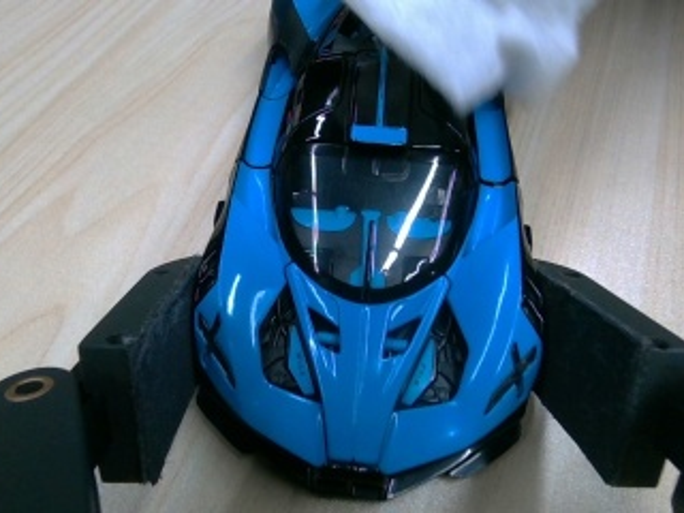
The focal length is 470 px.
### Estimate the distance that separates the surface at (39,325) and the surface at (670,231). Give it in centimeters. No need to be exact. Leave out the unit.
16

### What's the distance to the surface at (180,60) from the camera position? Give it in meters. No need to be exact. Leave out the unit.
0.16

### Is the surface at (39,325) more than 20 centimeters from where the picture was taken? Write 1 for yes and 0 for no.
0

